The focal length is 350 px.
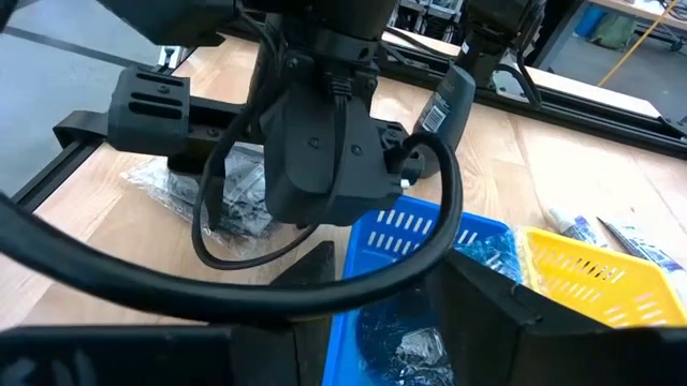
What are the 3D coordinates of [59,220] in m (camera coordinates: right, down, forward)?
(-0.199, 0.019, 0.238)

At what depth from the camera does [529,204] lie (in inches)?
14.34

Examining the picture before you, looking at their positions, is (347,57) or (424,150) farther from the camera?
(424,150)

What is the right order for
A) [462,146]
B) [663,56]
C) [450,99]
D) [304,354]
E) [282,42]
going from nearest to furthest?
[304,354] < [282,42] < [450,99] < [462,146] < [663,56]

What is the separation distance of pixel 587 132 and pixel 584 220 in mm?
233

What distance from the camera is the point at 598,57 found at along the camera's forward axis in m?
3.317

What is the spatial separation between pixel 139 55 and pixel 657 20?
2573 millimetres

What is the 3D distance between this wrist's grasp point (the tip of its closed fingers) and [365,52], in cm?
10.5

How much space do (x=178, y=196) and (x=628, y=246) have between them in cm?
42.1

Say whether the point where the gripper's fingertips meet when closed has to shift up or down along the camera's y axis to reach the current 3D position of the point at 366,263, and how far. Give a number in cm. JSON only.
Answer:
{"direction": "down", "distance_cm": 3.5}

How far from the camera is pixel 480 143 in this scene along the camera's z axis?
42.2 cm

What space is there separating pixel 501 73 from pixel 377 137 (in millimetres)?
426

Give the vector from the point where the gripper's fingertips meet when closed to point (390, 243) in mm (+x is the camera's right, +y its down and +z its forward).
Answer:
(25, 21, 161)

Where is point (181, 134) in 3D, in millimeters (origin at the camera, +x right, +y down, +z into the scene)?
(-79, -28, 167)

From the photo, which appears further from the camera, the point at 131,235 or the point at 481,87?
the point at 481,87

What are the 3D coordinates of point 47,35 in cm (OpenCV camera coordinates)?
(-151.8, -80.6, 175.3)

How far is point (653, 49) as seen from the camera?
3.953m

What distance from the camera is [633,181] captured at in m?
0.439

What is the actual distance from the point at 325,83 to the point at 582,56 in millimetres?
4008

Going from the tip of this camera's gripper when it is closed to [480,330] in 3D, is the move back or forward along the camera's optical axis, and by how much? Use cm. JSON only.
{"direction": "back", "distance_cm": 3.8}

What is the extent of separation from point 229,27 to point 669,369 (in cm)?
52.3

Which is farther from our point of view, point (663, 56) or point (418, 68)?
point (663, 56)

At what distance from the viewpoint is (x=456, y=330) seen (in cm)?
8.2

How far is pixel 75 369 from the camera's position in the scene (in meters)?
0.036

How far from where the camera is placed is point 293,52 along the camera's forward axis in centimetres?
15.5

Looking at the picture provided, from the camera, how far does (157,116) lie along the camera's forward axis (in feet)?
0.548

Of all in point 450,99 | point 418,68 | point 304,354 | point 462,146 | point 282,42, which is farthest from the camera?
point 418,68
